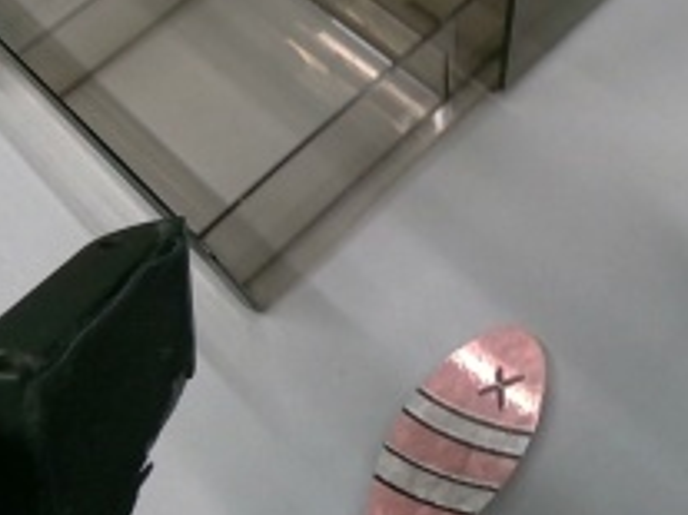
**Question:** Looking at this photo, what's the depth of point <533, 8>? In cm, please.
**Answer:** 14.8 centimeters

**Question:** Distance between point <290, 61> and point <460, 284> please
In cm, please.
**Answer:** 7.2 centimeters

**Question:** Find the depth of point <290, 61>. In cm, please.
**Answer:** 17.9 centimeters

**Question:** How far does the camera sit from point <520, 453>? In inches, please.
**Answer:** 5.3 inches

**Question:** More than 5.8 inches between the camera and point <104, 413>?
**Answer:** No

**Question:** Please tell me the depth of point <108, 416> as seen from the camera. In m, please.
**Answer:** 0.073 meters

